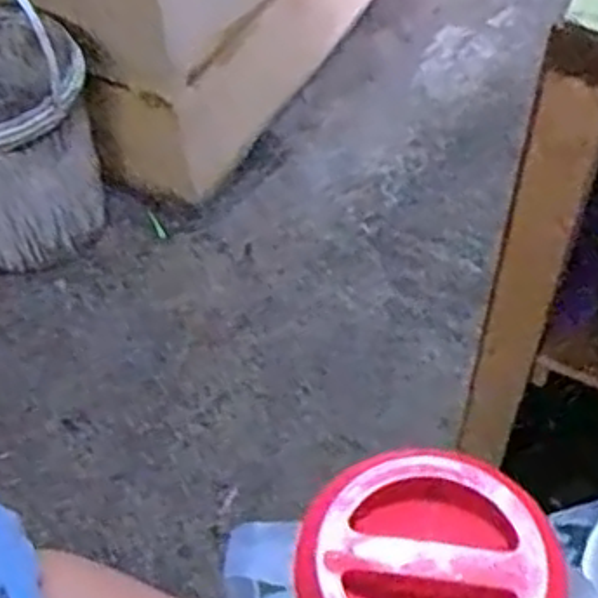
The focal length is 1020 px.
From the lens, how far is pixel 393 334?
1729 millimetres

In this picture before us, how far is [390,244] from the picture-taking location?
183.6cm

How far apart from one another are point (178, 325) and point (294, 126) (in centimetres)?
53.0

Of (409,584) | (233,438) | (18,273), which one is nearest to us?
(409,584)

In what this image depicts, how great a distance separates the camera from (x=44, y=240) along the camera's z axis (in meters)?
1.83

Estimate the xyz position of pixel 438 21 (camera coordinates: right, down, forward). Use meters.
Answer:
(0.294, -0.583, 2.149)

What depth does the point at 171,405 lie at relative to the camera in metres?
1.66

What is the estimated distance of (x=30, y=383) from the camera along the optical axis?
70.16 inches

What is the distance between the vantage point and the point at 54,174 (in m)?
1.71

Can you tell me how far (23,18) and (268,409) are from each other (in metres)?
0.79

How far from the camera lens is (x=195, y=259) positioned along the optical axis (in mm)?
1845

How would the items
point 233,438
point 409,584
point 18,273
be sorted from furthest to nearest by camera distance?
point 18,273, point 233,438, point 409,584

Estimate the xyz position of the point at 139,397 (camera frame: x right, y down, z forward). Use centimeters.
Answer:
(-26.3, 16.2, 168.2)

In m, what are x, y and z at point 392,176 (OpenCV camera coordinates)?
(0.176, -0.233, 1.941)

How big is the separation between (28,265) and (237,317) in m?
0.42

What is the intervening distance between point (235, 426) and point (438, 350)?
0.36 meters

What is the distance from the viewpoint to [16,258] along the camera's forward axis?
6.109 feet

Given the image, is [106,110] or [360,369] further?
[106,110]

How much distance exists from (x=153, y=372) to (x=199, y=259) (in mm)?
250

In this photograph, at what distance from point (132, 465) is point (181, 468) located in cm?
7.9

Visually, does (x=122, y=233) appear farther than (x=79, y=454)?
Yes

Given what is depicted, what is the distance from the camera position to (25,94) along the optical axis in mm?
1785
